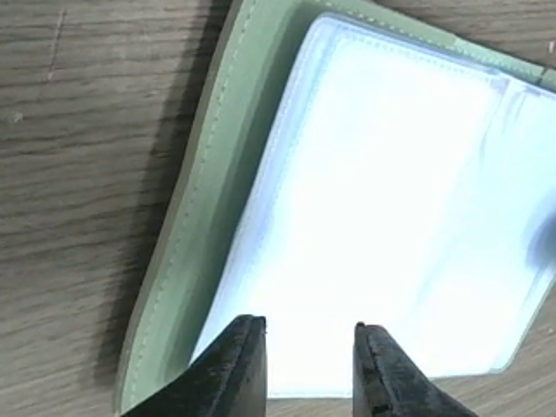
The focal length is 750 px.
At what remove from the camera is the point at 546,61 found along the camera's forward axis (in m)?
0.206

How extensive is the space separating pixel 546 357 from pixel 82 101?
8.79 inches

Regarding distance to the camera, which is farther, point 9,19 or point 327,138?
point 327,138

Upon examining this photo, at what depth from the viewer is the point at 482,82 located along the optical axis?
0.609ft

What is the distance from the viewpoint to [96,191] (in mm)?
150

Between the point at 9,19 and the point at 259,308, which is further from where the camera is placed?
the point at 259,308

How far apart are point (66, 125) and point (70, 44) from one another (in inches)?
0.60

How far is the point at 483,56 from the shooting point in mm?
187

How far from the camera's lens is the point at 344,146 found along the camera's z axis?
17.0 cm

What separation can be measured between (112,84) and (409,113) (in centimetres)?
7.1

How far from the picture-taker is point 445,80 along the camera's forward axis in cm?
17.9

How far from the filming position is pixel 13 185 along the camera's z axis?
14.1 cm

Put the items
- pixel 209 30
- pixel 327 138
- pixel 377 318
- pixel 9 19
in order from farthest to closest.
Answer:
pixel 377 318 → pixel 327 138 → pixel 209 30 → pixel 9 19

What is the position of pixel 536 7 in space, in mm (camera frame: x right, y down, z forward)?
(67, -52, 193)

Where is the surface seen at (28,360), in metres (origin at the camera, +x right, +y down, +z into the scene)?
(-0.052, 0.032, 0.160)

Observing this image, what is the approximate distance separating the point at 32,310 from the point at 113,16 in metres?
0.062

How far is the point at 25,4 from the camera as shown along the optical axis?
0.127 m

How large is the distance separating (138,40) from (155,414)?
7.5 cm

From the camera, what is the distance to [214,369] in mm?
111

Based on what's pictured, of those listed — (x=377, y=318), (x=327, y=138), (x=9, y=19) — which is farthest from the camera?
(x=377, y=318)

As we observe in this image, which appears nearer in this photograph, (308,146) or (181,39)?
(181,39)

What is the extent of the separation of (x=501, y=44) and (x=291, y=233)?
3.00 inches

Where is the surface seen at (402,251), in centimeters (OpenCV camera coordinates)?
(3.3, 1.1, 19.5)
